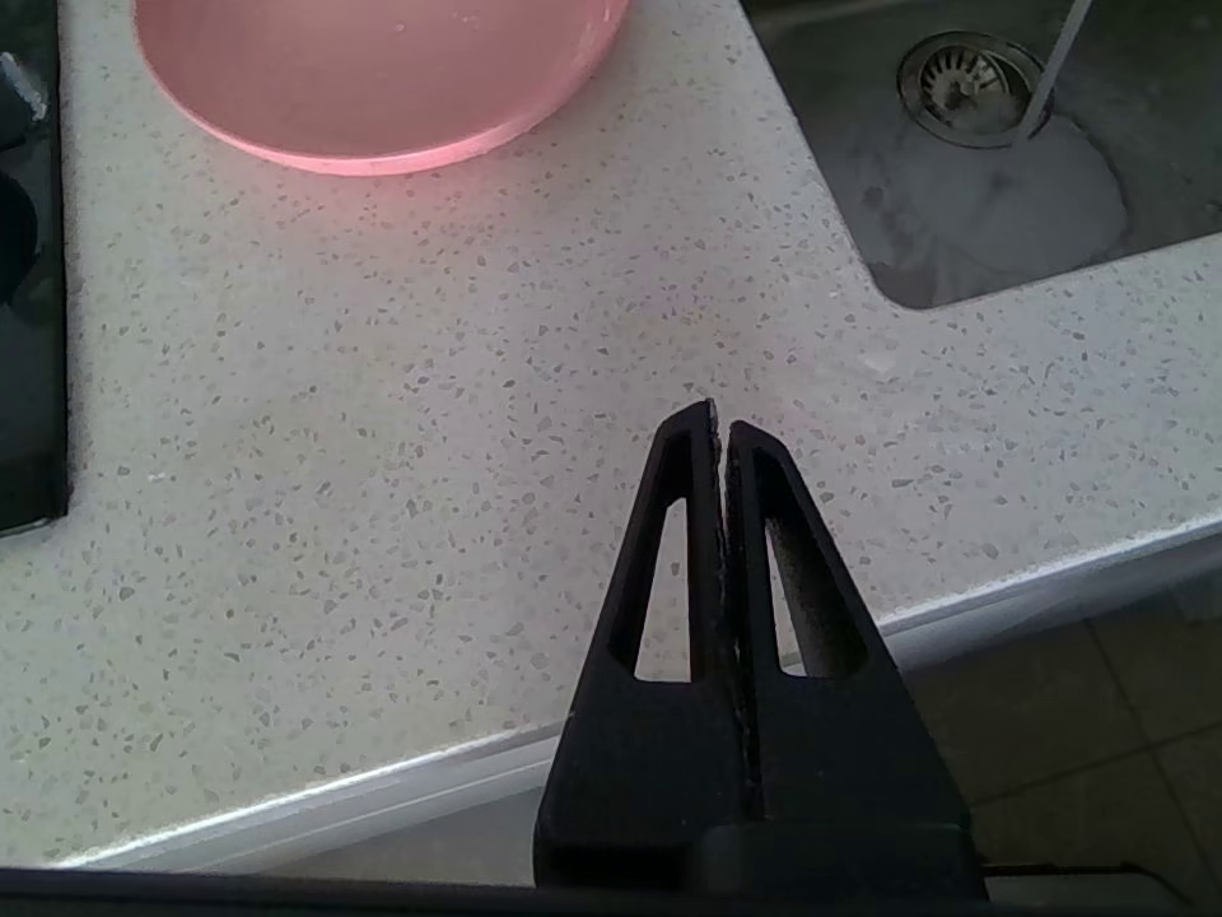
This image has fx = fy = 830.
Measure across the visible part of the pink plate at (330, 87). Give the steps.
Physical span: about 15.0 cm
Edges: (162, 87), (578, 87)
Apparent span = 578 - 162 = 416 px
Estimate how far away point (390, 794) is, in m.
0.257
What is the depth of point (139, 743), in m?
0.247
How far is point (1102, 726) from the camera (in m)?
1.152
